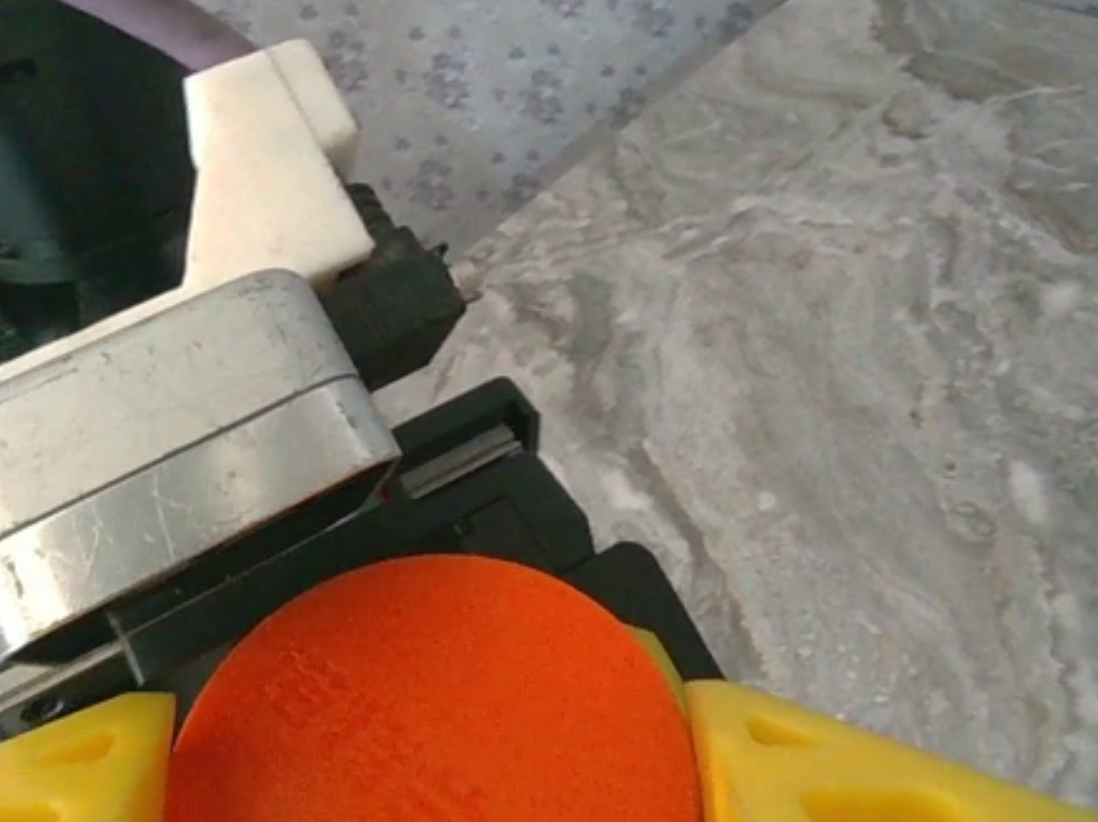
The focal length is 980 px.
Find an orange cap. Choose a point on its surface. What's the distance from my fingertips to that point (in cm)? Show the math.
Where the fingertips would meet: at (428, 742), depth ≈ 9.3 cm
Orange cap: at (432, 770), depth ≈ 8.0 cm
Forward = object depth - fingertip depth = 8.0 - 9.3 = -1.3 cm
Right of the fingertips ≈ 0.0 cm
Down from the fingertips ≈ -0.3 cm
Straight-line distance = sqrt(forward^2 + right^2 + down^2) = sqrt((-1.3)^2 + 0.0^2 + (-0.3)^2) = 1.3 cm
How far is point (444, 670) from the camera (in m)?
0.09
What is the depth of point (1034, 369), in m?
0.46
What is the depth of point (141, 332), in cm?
9.2
